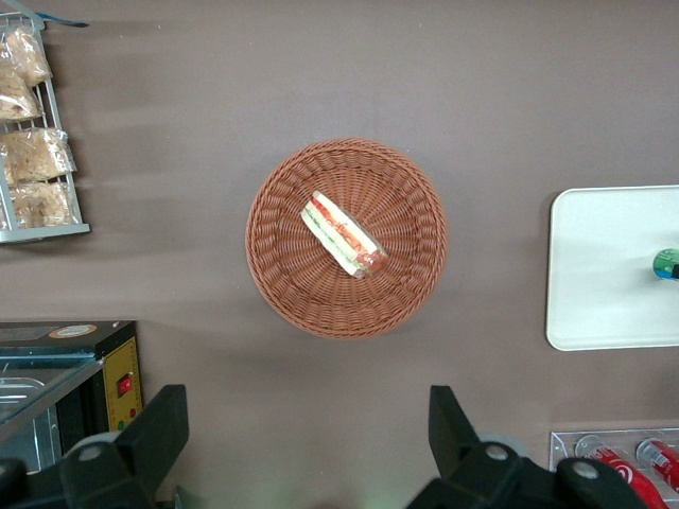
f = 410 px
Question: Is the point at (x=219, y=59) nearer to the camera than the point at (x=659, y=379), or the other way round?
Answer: the point at (x=219, y=59)

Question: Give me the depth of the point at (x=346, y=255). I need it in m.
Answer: about 0.55 m

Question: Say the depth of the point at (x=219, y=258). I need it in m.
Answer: about 0.63 m

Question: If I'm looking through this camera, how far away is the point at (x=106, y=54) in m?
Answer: about 0.58 m

